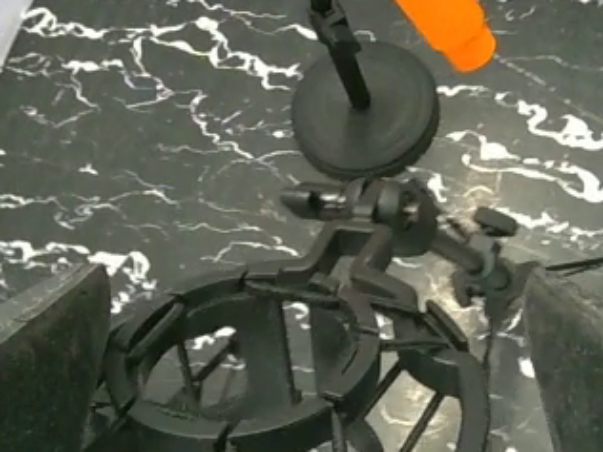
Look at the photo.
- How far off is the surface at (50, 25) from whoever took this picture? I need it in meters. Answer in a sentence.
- That's 0.689 m.
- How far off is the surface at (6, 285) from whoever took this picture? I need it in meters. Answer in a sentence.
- That's 0.609 m.
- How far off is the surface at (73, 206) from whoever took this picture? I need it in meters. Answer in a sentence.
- That's 0.618 m.
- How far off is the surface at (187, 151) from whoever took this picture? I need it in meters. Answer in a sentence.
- That's 0.609 m.
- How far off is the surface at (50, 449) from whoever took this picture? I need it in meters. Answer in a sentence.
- That's 0.123 m.
